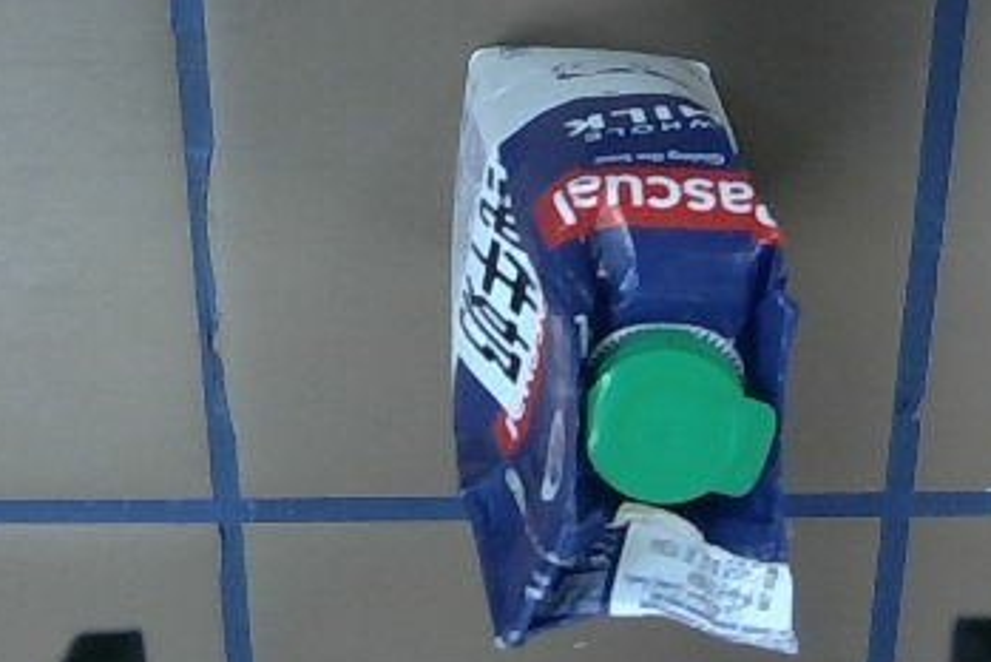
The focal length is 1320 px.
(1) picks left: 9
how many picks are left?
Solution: There are 9 picks left.
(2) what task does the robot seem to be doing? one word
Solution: Grasping
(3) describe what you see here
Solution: A dented blue, white and red Pascual whole milk carton with a green cap is on a brownish surface marked with blue lines.
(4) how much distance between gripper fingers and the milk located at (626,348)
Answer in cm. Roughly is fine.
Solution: 9
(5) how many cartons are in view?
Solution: There is one carton.
